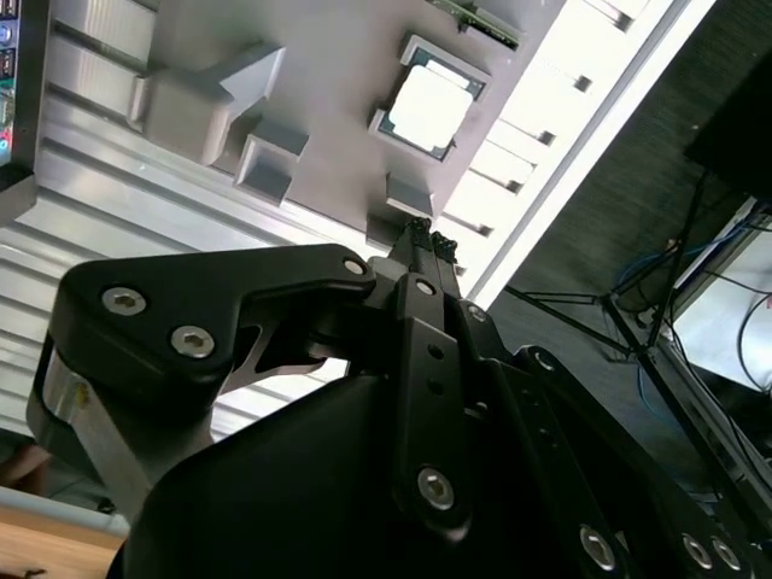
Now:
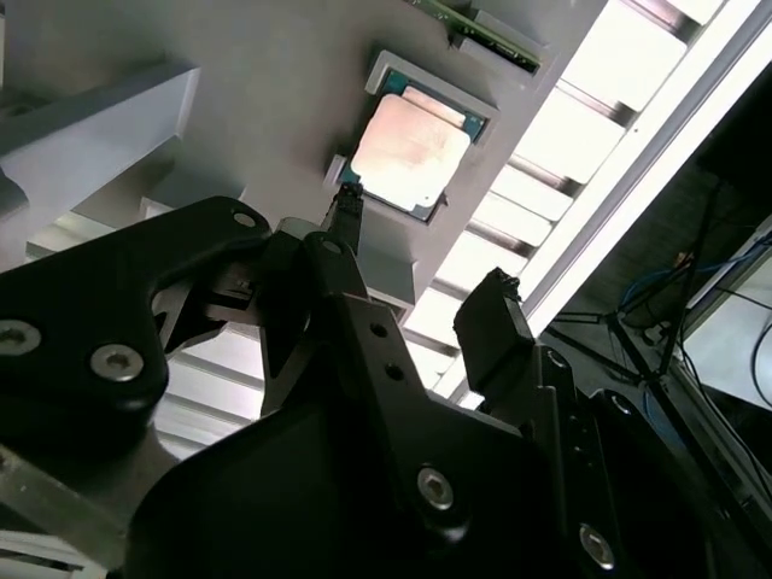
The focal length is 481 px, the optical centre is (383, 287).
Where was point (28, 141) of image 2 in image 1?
[225, 76]
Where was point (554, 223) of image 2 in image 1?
[534, 166]
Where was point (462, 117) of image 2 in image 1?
[467, 82]
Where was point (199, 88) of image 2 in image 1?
[284, 61]
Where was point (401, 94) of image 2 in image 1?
[425, 65]
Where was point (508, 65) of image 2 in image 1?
[499, 45]
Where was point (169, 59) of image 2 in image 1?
[265, 41]
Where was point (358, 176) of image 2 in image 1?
[394, 124]
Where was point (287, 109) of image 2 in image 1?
[344, 77]
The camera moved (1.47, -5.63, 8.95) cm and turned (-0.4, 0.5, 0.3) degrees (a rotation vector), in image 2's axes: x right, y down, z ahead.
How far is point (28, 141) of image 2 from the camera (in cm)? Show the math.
In image 1: (225, 76)
Lens distortion: small
Without the rotation = (225, 76) rotated by (0.4, -0.5, -0.3) degrees = (219, 72)
Disparity in x = 219 - 28 = 191 px
Pixels from centre = 219 - 383 = -164 px
Depth = (focal length * move right - pixels from centre * move ahead) / disparity = (481 * 1.47 - (-164) * 8.95) / 191 = (707.07 - (-1467.8)) / 191 = 2174.87 / 191 = 11.4 cm
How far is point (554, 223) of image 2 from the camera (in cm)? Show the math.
In image 1: (534, 166)
Lens distortion: small
Without the rotation = (534, 166) rotated by (0.4, -0.5, -0.3) degrees = (529, 162)
Disparity in y = 162 - 223 = -61 px
Pixels from centre = 162 - 287 = -125 px
Depth = (focal length * move down - pixels from centre * move ahead) / disparity = (481 * (-5.63) - (-125) * 8.95) / (-61) = (-2708.03 - (-1118.75)) / (-61) = -1589.28 / (-61) = 26.1 cm
